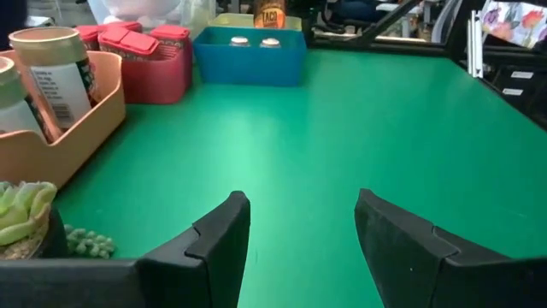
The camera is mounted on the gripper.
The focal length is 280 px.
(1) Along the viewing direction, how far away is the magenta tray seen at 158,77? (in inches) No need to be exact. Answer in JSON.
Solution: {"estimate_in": 17}
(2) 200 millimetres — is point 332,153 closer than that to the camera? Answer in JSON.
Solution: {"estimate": false}
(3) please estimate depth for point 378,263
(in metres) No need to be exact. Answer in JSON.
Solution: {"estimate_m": 0.09}
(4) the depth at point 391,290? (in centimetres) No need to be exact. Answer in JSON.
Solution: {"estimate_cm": 8}
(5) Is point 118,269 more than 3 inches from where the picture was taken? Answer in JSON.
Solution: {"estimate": false}
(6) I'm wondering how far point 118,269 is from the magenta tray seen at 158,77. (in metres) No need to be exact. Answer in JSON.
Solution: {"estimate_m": 0.45}
